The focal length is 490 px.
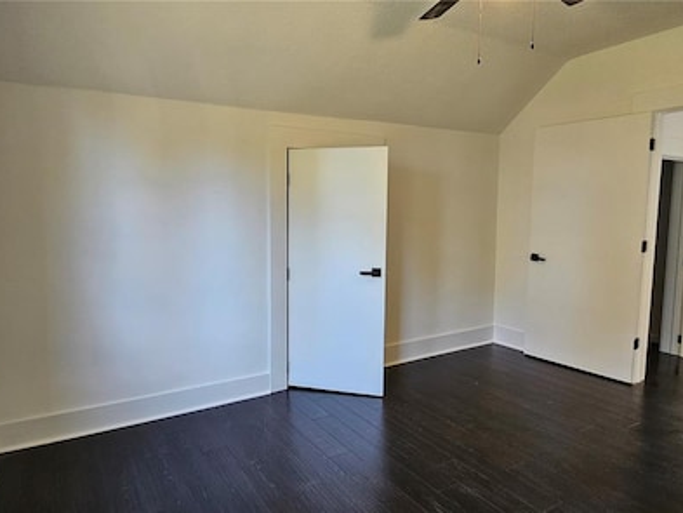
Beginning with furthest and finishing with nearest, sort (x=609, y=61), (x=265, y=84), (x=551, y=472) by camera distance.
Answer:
(x=609, y=61)
(x=265, y=84)
(x=551, y=472)

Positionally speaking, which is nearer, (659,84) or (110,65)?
(110,65)

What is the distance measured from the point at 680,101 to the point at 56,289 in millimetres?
4270

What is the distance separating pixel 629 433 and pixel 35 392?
3554 millimetres

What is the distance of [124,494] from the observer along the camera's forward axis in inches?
89.8

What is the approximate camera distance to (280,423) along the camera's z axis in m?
3.09

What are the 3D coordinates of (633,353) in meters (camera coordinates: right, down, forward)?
(2.24, 0.75, 3.91)

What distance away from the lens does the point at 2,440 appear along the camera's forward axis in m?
2.61

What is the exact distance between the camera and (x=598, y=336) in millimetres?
4091

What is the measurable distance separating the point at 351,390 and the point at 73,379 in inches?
74.0

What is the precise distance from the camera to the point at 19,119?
101 inches

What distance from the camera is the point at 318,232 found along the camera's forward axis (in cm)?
355

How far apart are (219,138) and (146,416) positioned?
6.19ft

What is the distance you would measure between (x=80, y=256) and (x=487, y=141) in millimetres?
3707

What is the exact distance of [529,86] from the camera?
429cm

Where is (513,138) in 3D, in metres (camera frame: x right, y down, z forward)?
(1.62, -1.12, 4.72)

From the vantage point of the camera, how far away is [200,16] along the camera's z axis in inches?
99.9

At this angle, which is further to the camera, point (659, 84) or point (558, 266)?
point (558, 266)

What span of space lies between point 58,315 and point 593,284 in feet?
13.0

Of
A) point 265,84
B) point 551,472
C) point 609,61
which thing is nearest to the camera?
point 551,472

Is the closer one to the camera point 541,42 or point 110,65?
point 110,65

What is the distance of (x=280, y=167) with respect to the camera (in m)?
3.47

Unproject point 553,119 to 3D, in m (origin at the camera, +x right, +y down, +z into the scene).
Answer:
(1.83, -1.19, 4.35)
